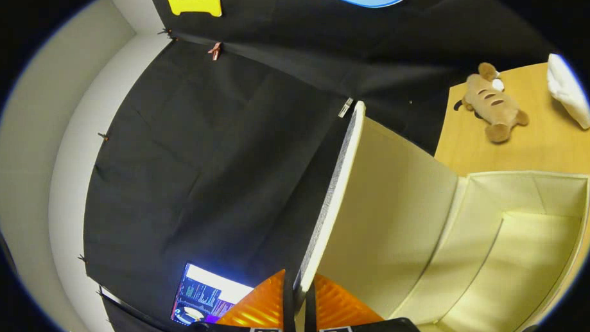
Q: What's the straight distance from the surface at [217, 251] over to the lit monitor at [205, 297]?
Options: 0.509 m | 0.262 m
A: 0.262 m
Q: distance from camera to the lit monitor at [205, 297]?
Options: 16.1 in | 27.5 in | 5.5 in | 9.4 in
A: 27.5 in
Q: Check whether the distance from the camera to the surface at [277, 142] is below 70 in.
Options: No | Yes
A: Yes
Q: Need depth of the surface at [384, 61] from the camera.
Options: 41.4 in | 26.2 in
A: 26.2 in
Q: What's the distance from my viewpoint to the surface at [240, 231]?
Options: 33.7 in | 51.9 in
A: 33.7 in
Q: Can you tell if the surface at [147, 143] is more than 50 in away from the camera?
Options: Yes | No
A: No
